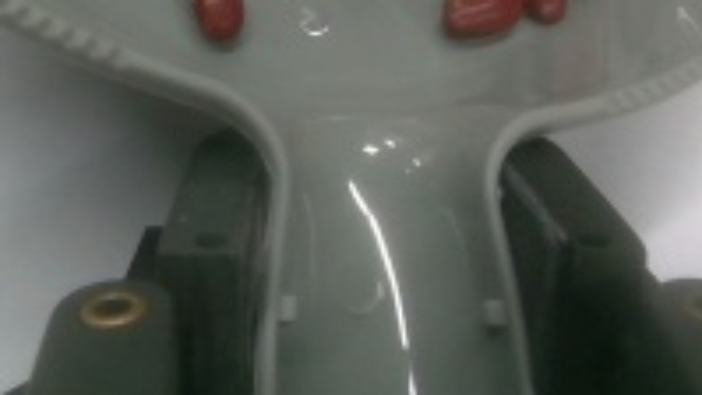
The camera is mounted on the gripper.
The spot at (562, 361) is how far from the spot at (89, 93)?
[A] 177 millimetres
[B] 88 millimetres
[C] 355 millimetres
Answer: [B] 88 millimetres
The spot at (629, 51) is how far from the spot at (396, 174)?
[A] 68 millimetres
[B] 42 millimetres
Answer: [A] 68 millimetres
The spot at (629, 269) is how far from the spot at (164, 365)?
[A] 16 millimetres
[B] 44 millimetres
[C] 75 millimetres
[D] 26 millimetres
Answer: [B] 44 millimetres
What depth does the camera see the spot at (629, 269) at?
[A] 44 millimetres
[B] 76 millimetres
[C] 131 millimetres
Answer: [B] 76 millimetres
